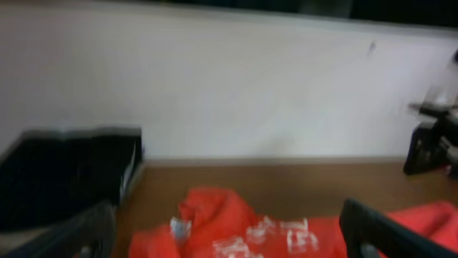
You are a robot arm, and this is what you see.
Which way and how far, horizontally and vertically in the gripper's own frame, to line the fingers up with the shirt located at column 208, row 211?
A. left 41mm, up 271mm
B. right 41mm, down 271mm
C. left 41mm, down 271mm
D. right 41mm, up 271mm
C.
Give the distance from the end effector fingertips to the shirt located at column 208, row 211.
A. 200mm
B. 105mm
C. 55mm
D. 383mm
D.
